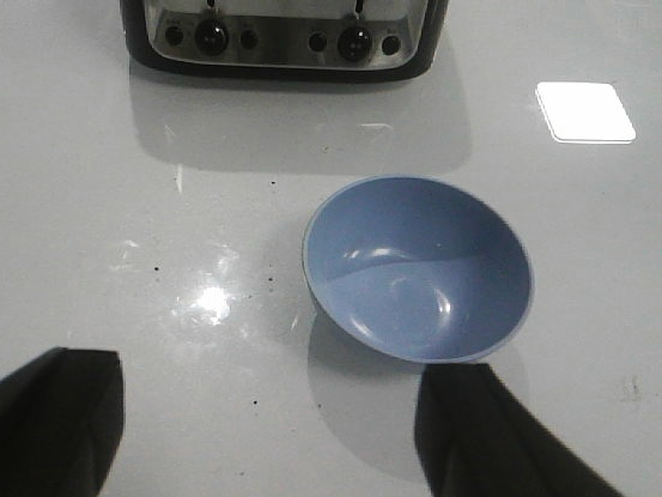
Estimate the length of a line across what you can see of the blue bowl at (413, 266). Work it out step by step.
Physical size ≈ 13.3 cm
Opposite edges: (307, 232), (528, 306)
Apparent size = sqrt((528 - 307)^2 + (306 - 232)^2) = 233 px
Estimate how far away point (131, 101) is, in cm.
49.6
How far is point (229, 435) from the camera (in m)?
0.335
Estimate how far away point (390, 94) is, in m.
0.517
